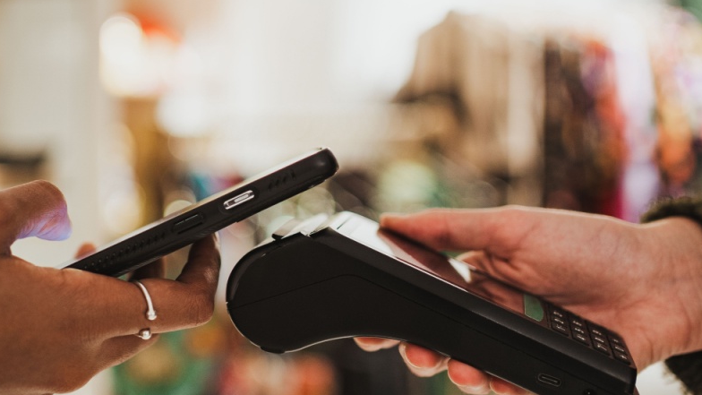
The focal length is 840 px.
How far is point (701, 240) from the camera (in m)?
0.438
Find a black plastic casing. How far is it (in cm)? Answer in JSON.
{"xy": [414, 313], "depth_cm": 33.5}
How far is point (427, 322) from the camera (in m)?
0.336
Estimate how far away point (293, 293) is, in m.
0.337
